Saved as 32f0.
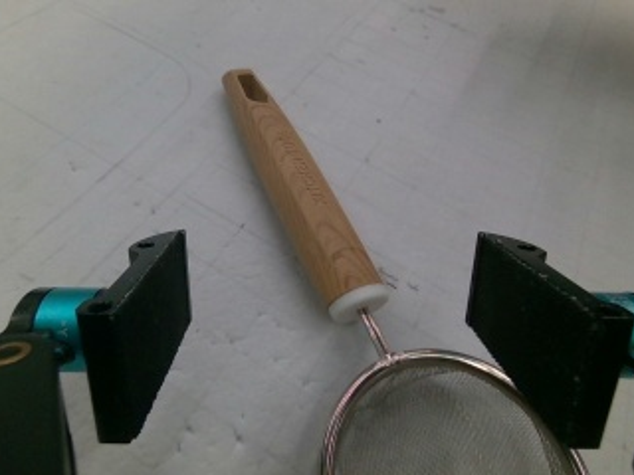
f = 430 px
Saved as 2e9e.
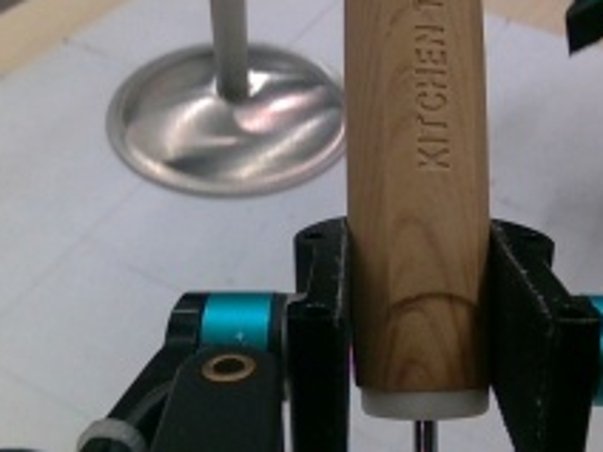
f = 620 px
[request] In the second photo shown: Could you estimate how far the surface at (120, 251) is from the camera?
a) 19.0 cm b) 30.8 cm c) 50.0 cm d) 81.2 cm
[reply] b) 30.8 cm
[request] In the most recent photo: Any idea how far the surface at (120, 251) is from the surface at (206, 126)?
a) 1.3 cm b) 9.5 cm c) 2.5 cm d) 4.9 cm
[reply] b) 9.5 cm
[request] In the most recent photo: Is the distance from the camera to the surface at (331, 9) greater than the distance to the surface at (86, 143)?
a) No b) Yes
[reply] b) Yes
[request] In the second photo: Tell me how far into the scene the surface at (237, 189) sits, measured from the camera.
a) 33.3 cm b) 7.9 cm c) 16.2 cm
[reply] a) 33.3 cm
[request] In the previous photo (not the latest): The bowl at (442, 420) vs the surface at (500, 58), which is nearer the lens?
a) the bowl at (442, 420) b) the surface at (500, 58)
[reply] a) the bowl at (442, 420)
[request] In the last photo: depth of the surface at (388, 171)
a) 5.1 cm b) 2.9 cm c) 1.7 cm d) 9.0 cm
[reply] d) 9.0 cm
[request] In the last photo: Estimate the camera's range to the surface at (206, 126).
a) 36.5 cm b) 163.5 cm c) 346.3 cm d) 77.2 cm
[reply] a) 36.5 cm
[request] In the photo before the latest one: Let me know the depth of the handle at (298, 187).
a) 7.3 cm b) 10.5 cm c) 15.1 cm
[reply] c) 15.1 cm
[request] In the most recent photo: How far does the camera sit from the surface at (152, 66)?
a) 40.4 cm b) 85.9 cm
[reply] a) 40.4 cm
